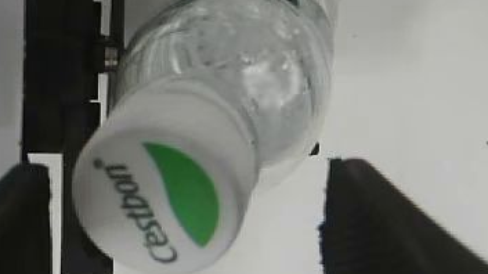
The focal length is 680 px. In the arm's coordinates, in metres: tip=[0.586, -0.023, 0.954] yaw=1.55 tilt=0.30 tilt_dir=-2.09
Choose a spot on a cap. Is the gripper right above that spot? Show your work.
Cap: at (163, 191)
Going straight down, the gripper lands at: (189, 210)
Offset right in the picture ≈ -0.004 m
Offset up in the picture ≈ 0.005 m
Picture right, in the arm's axes = (cos(yaw), sin(yaw)) = (cos(1.55), sin(1.55)) = (0.021, 1.000)
Picture up, in the arm's axes = (-sin(yaw), cos(yaw)) = (-1.000, 0.021)
Move = offset right × picture right + offset up × picture up = -0.004 × (0.021, 1.000) + 0.005 × (-1.000, 0.021) = (-0.005, -0.004) m
Goal = tip + move = (0.586, -0.023) + (-0.005, -0.004) = (0.581, -0.027) m
Distance to move = √((-0.005)² + (-0.004)²) = 0.006 m
Lined up (within 0.02 m)? 0.006 < 0.02, so yes
